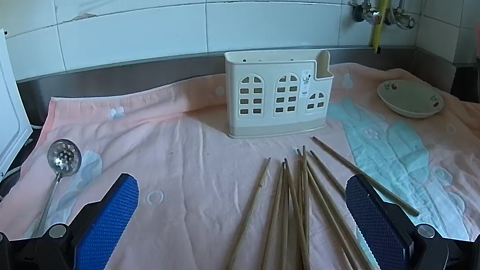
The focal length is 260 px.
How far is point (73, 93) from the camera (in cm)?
48.0
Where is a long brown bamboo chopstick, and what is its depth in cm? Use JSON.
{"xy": [254, 196], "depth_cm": 33.4}
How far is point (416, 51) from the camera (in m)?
0.666
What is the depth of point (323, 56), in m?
0.471
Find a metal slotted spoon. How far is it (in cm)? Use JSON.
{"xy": [64, 157], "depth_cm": 34.8}
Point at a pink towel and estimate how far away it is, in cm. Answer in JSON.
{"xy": [166, 136], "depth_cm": 46.0}
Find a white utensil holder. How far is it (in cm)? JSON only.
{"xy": [277, 92], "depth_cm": 43.0}
